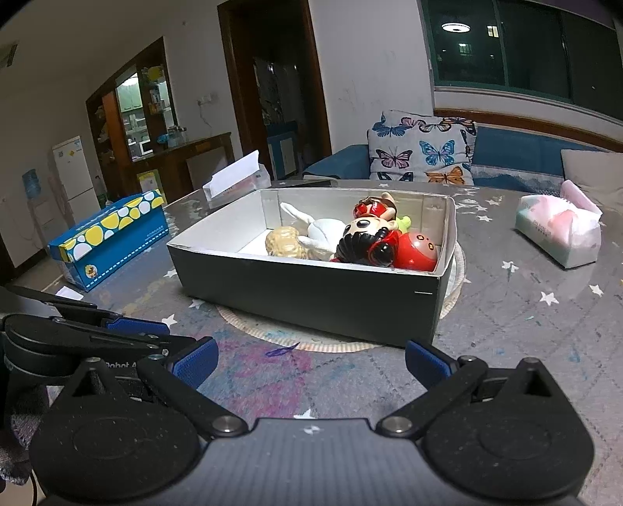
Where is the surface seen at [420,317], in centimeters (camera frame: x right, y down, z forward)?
(7.8, 3.4, 19.5)

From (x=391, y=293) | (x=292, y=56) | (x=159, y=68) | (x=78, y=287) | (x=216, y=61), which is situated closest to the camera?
(x=391, y=293)

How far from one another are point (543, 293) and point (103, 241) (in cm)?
62.6

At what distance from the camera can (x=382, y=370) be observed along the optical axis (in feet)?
0.675

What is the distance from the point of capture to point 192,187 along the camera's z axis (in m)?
2.902

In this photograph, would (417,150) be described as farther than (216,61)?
No

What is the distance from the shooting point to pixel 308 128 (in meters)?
3.621

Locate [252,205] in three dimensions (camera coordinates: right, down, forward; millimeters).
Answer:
(-89, -95, 418)

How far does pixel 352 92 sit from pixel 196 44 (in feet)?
5.403

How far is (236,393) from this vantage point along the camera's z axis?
0.671 ft

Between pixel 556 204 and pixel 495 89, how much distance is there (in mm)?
2419

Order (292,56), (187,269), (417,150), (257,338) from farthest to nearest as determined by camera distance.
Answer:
1. (292,56)
2. (417,150)
3. (187,269)
4. (257,338)

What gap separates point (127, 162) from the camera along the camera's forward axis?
3.457m

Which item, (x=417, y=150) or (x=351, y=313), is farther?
(x=417, y=150)

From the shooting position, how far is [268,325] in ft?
0.879

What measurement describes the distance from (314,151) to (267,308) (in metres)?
3.775

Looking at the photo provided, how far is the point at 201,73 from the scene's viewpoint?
214.0cm

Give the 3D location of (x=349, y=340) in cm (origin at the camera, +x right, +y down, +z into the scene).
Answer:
(3.2, 6.0, 23.8)

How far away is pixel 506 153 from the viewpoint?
4.614 ft

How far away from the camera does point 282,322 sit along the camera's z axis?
0.268m

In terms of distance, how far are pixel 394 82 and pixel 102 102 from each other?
4.063m

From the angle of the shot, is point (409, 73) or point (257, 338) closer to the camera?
point (257, 338)

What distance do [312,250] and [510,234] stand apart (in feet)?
0.954
